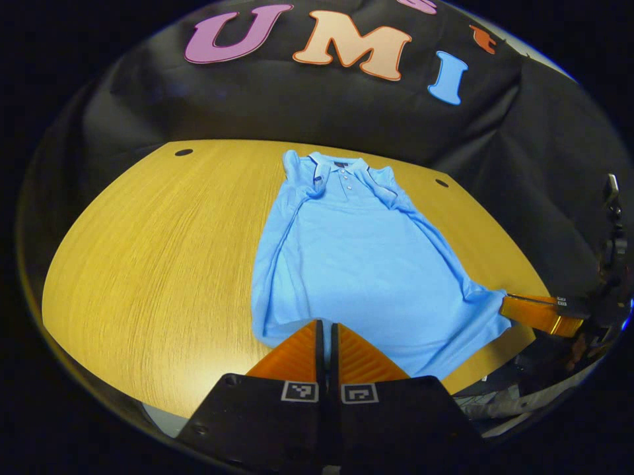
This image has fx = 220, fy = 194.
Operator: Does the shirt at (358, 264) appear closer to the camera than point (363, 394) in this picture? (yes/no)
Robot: no
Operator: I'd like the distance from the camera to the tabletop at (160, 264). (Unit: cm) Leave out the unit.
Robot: 21.5
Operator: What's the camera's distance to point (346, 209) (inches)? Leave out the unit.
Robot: 14.1
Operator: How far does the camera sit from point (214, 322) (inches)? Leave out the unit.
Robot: 7.2
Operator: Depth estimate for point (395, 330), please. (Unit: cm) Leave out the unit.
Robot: 20.3
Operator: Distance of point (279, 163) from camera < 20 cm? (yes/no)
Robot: no
